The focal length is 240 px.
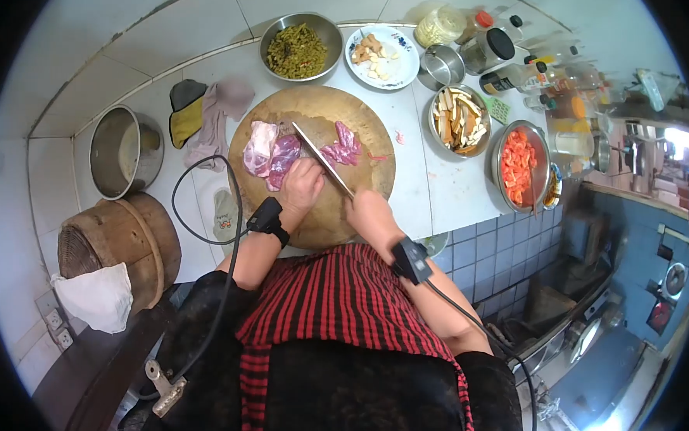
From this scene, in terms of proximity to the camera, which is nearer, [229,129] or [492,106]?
[229,129]

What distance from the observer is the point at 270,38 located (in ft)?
1.388

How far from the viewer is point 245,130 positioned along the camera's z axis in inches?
18.54

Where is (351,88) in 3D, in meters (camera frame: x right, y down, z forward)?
(0.017, -0.312, 0.527)

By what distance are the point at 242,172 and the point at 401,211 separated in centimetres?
40.7

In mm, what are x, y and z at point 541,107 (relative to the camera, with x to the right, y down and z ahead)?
(701, -380, 561)

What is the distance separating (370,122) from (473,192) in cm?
36.8

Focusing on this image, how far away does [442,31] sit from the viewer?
1.348 ft

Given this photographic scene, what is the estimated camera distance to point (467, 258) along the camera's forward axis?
62.02 inches

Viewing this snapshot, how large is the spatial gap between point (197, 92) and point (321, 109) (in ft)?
1.090

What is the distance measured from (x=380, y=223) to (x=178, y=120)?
54.8 cm

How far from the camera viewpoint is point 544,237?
1.767 m

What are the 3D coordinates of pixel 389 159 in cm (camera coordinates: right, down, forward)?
(10.0, -12.6, 51.9)

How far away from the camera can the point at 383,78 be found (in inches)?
20.56

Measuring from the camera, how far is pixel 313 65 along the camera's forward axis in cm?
48.2

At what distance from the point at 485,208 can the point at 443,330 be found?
1.515ft

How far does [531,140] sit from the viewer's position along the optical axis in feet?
1.871

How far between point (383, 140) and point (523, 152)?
0.441m

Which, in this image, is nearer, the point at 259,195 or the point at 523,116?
the point at 259,195

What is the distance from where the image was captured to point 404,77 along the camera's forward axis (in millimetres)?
521
